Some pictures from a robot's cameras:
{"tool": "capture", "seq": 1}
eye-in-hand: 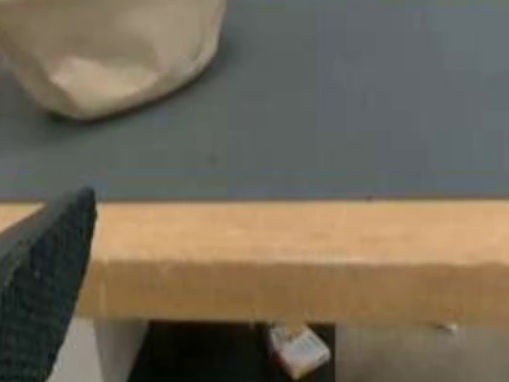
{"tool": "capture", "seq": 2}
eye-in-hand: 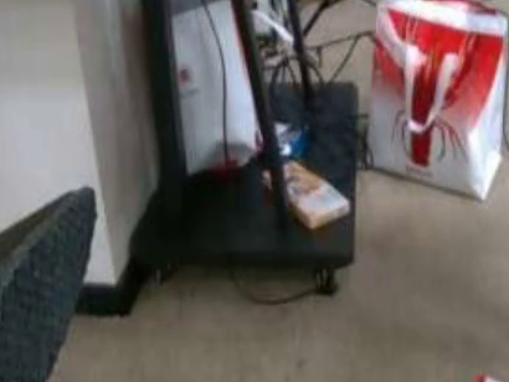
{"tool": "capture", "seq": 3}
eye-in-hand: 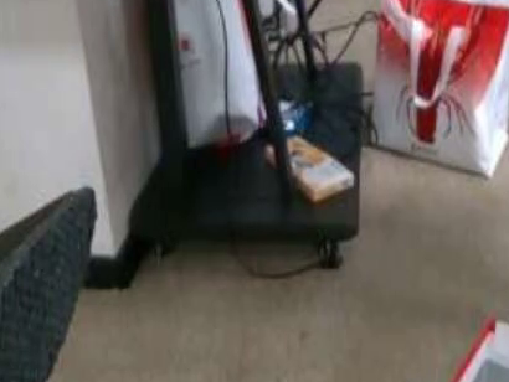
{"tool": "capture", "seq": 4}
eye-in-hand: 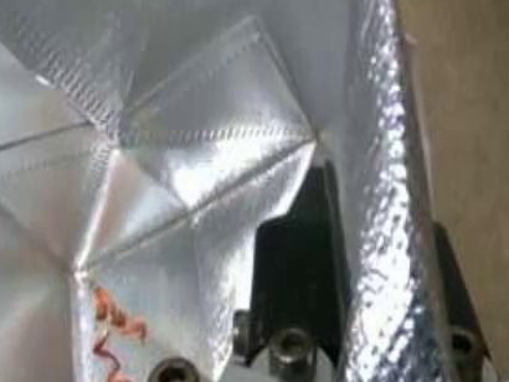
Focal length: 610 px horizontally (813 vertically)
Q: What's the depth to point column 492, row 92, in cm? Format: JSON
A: {"value_cm": 89.0}
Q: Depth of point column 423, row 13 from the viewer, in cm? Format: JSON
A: {"value_cm": 103.9}
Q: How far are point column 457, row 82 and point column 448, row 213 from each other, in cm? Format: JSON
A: {"value_cm": 20.6}
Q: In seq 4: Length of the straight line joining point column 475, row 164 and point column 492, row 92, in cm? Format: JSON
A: {"value_cm": 11.3}
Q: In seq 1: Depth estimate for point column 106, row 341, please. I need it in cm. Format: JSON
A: {"value_cm": 112.5}
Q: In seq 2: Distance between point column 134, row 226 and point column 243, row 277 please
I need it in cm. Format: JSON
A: {"value_cm": 21.7}
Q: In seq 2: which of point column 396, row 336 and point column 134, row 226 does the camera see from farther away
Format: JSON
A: {"value": "point column 134, row 226"}
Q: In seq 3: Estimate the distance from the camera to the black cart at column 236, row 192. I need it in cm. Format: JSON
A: {"value_cm": 114.2}
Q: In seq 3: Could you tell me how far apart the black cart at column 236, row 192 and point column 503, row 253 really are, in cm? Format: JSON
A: {"value_cm": 49.7}
